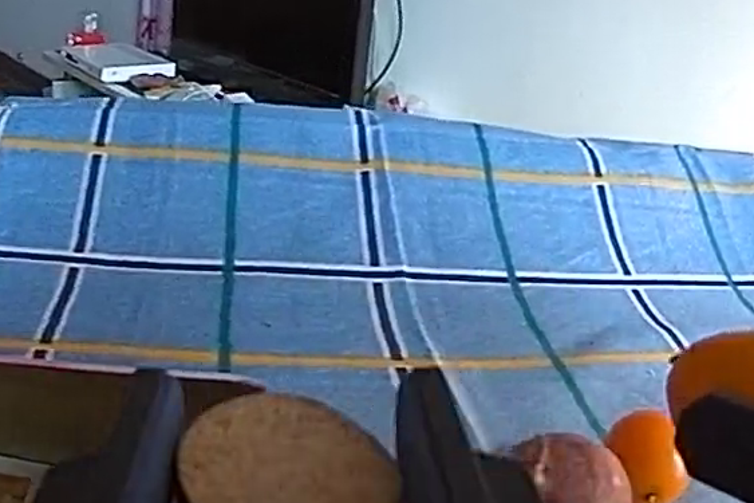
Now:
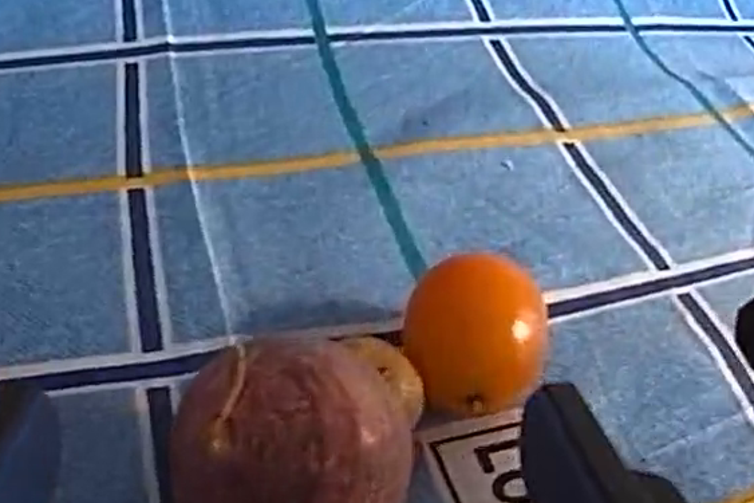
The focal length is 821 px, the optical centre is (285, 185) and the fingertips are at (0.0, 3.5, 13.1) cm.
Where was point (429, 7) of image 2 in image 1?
[587, 262]
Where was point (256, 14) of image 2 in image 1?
[465, 257]
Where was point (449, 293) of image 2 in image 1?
[636, 431]
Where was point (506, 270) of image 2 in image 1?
[669, 421]
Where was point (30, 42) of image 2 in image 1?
[298, 256]
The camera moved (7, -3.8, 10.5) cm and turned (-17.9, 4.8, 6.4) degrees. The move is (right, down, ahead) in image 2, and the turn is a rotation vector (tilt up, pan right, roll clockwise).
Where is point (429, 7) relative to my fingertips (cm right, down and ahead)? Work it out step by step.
Match in image 1: (587, 262)
Lens distortion: too large to triangulate
Depth by eye ≈ 35.3 cm
Right of the camera ≈ 6.3 cm
Down from the camera ≈ -7.9 cm
Offset = (right, down, depth) - fingertips = (6.3, -7.9, 35.3) - (0.0, 3.5, 13.1) = (6.3, -11.4, 22.2) cm
Would the fingertips close on that exact spot? no
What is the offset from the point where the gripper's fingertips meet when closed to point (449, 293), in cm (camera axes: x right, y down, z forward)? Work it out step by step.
Match in image 1: (636, 431)
Lens distortion: too large to triangulate
Depth by eye ≈ 18.8 cm
Right of the camera = (x - centre x) * depth / focal length = (449 - 285) * 18.8 / 821 = 3.8 cm
Down from the camera = (y - centre y) * depth / focal length = (293 - 185) * 18.8 / 821 = 2.5 cm
Offset = (right, down, depth) - fingertips = (3.8, 2.5, 18.8) - (0.0, 3.5, 13.1) = (3.8, -1.0, 5.7) cm
Would the fingertips close on that exact spot? no
